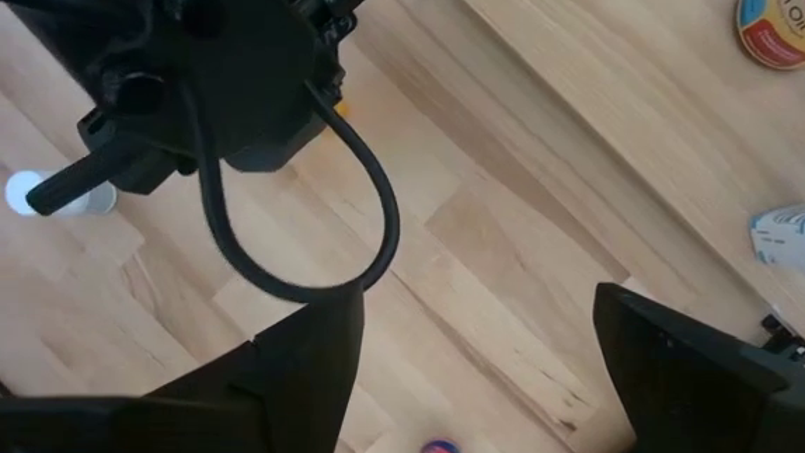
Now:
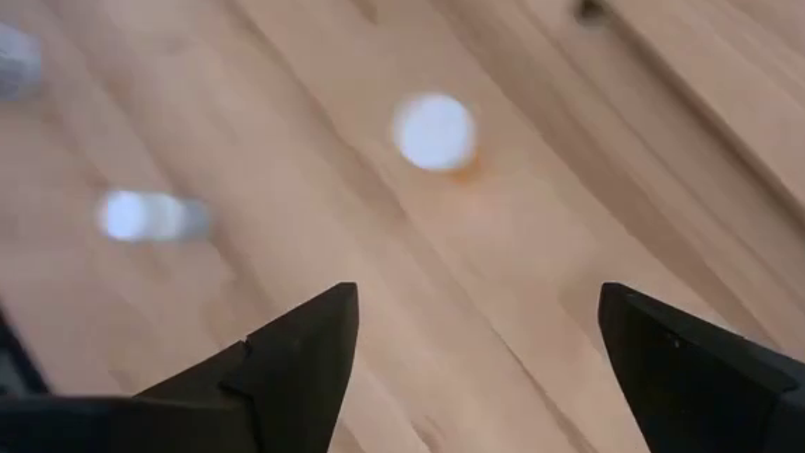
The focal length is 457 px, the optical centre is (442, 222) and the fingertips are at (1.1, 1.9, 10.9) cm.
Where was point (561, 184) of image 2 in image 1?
[422, 130]
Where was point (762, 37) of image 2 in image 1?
out of view
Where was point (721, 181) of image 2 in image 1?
[552, 121]
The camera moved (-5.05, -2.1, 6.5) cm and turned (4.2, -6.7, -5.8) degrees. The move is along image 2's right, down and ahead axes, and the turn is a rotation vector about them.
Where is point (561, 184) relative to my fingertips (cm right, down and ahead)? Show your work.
Match in image 1: (422, 130)
Lens distortion: small
Without the rotation = (422, 130) rotated by (-4.2, 6.7, 5.8) degrees = (483, 165)
Parallax in x = 483 - 561 = -78 px
Pixels from centre = 483 - 442 = 41 px
Depth = (focal length × move right - pixels from centre × move ahead) / parallax = (457 × (-5.05) - 41 × 6.5) / (-78) = (-2307.85 - 266.5) / (-78) = -2574.35 / (-78) = 33.0 cm
Right of the camera = (x - centre x) × depth / focal length = (561 - 442) × 33.0 / 457 = 8.6 cm
Down from the camera = (y - centre y) × depth / focal length = (184 - 222) × 33.0 / 457 = -2.7 cm
From the fingertips = (right, down, depth) - fingertips = (8.6, -2.7, 33.0) - (1.1, 1.9, 10.9) = (7.5, -4.6, 22.1) cm
Would closing now pinch that exact spot? no
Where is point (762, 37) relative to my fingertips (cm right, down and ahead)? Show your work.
Match in image 1: out of view, so can't triangulate
Depth by eye ≈ 26.1 cm
Right of the camera ≈ 18.5 cm
Down from the camera ≈ -10.7 cm
From the fingertips = (right, down, depth) - fingertips = (18.5, -10.7, 26.1) - (1.1, 1.9, 10.9) = (17.4, -12.6, 15.2) cm
Would closing now pinch that exact spot? no
